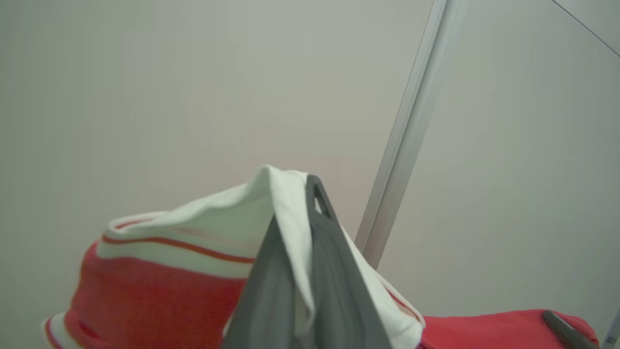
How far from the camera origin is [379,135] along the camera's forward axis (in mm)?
433

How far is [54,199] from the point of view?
0.32m

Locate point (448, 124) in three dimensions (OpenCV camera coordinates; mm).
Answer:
(268, -83, 454)

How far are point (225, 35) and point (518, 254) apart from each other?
0.77 m

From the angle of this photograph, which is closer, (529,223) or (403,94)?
(403,94)

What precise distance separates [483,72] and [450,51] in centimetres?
9.5

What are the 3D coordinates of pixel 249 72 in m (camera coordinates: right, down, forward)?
(-0.092, -0.148, 0.367)

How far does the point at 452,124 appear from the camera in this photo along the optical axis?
45.7cm

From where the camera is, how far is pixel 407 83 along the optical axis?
17.15 inches

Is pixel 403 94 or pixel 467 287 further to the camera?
pixel 467 287

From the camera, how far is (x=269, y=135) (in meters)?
0.39

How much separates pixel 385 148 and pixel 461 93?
18.5cm

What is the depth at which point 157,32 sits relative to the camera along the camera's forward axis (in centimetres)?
33.0

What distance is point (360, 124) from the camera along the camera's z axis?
0.42 meters

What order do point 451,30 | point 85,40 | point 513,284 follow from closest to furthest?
point 85,40 → point 451,30 → point 513,284

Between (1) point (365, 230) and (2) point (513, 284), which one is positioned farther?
(2) point (513, 284)

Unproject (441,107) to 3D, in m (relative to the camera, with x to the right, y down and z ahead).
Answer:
(0.249, -0.113, 0.444)

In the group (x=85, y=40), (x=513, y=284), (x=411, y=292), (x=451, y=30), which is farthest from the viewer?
(x=513, y=284)

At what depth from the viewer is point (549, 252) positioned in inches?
22.19

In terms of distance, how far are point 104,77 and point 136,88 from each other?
42mm

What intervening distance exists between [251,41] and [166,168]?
0.23 m

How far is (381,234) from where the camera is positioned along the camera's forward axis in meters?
0.46

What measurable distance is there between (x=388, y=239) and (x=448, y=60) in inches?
13.86
